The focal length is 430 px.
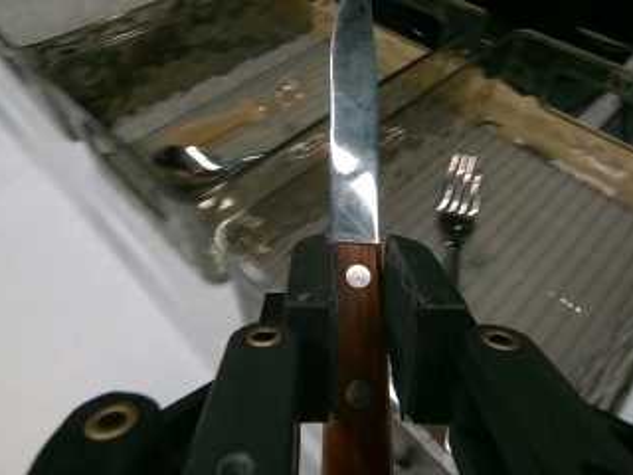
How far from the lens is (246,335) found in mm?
69

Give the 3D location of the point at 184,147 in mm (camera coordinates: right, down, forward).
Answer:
(-89, -61, 290)

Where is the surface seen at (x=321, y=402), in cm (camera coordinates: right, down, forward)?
(0.1, 2.9, 7.4)

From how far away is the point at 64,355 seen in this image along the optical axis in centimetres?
22.8

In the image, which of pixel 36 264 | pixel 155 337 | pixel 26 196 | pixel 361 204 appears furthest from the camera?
pixel 26 196

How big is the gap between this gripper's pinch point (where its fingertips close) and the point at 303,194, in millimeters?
122

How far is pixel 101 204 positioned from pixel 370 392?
0.263m

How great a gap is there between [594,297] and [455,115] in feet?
0.489

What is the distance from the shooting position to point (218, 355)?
22.8 cm

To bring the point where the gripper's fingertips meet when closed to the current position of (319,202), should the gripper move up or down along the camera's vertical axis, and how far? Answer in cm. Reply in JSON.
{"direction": "up", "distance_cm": 2.6}

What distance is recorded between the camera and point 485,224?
28.2cm

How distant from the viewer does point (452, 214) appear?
284 millimetres

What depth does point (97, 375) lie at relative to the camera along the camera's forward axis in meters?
0.222

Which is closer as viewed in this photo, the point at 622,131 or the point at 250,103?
the point at 622,131

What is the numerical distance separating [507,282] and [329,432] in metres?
0.205

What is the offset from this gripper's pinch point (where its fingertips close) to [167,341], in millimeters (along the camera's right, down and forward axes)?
(-89, 50, 120)

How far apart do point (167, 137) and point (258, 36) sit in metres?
0.133

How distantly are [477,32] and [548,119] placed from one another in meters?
0.082

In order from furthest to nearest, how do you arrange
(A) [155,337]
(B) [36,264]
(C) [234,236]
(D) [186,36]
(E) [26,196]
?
1. (D) [186,36]
2. (E) [26,196]
3. (B) [36,264]
4. (A) [155,337]
5. (C) [234,236]

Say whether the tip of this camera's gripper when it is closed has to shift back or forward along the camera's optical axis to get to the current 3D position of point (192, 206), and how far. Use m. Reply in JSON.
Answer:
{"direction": "forward", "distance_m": 0.084}

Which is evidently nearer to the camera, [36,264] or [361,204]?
[361,204]

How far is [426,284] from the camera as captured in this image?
7.9cm

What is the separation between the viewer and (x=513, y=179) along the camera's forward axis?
0.308m

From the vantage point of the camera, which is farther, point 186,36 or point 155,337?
point 186,36

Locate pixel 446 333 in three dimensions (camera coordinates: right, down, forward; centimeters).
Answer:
(2.2, 1.6, 7.2)

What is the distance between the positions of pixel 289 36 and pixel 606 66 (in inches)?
10.38

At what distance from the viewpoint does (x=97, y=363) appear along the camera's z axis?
22.5 cm
